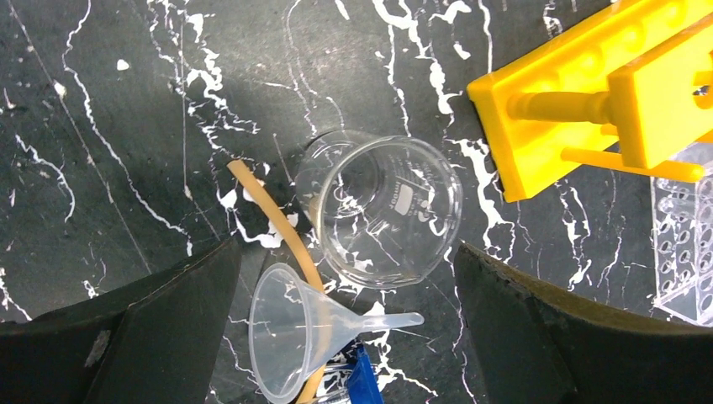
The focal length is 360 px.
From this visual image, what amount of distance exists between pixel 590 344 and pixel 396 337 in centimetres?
18.0

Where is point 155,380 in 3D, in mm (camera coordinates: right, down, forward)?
(-47, 42, 86)

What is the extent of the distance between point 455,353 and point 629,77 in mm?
198

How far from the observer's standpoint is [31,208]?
160 millimetres

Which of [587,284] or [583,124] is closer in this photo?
[583,124]

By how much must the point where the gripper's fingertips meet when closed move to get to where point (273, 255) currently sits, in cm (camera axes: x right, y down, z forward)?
(-3.9, 0.9, 4.7)

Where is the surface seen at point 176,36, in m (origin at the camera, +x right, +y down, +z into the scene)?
(-0.077, -0.074, 0.159)

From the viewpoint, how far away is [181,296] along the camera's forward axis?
9.9 centimetres

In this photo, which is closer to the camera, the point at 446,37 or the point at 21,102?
the point at 21,102

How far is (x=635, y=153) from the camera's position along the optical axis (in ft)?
0.442

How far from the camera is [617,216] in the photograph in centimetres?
26.4

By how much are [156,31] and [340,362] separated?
0.203m

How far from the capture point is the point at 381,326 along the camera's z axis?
0.218 metres

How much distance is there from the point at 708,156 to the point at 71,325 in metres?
0.361

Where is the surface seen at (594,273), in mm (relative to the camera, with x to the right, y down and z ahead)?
(185, 52, 272)

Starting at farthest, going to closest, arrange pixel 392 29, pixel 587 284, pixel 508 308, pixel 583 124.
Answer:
pixel 587 284, pixel 583 124, pixel 392 29, pixel 508 308

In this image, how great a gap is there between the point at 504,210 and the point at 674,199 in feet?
0.499

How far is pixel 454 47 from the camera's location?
0.196 m

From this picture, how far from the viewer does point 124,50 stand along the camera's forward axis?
0.154 meters

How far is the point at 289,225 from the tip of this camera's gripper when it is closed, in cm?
5.2

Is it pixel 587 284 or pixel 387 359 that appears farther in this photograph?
pixel 587 284

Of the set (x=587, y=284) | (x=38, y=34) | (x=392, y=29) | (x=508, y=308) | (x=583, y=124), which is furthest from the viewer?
(x=587, y=284)

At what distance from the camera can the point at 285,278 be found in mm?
202

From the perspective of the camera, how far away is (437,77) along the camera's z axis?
0.648ft

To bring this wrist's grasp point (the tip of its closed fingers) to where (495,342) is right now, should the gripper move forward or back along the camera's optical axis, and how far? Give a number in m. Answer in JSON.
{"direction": "back", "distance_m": 0.042}

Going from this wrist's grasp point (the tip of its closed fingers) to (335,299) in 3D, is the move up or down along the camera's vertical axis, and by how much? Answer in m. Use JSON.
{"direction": "down", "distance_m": 0.037}

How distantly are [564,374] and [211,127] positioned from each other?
0.164m
